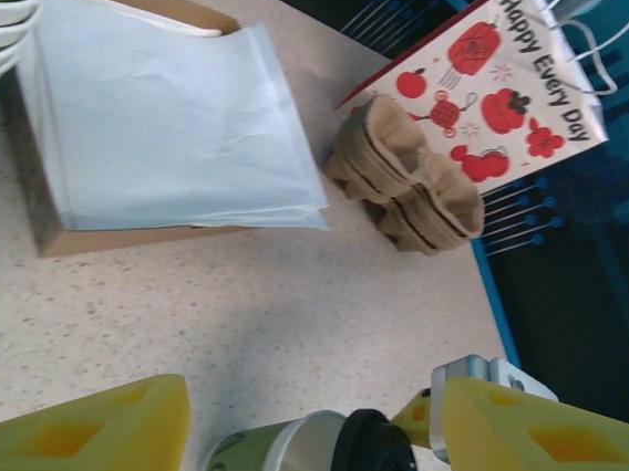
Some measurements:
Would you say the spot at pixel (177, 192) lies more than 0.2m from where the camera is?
yes

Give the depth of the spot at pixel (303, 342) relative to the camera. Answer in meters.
Roughly 0.432m.

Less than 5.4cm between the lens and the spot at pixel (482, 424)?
no

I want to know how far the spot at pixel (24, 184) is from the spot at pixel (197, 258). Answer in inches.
roughly 5.6in

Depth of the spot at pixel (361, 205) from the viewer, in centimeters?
Maybe 58.2cm.

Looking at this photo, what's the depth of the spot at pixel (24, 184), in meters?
Looks like 0.292m.

